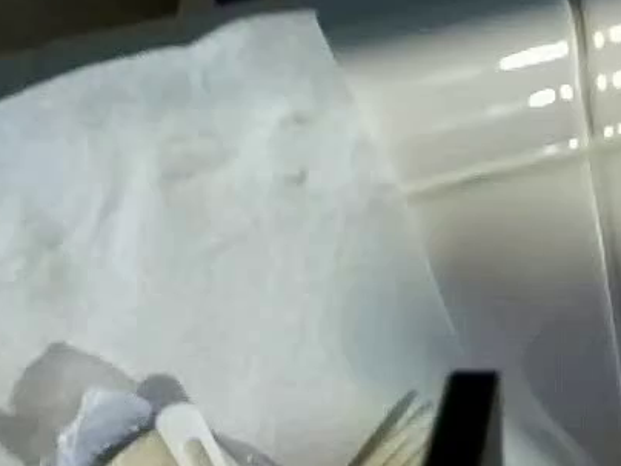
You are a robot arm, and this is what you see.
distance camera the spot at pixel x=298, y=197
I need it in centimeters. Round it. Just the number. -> 33
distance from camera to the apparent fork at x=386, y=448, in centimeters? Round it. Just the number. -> 37
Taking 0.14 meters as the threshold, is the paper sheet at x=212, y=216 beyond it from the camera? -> yes
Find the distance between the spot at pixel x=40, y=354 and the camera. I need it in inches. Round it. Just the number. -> 13
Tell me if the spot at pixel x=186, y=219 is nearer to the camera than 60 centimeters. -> yes
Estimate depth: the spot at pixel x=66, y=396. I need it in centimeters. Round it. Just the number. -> 35
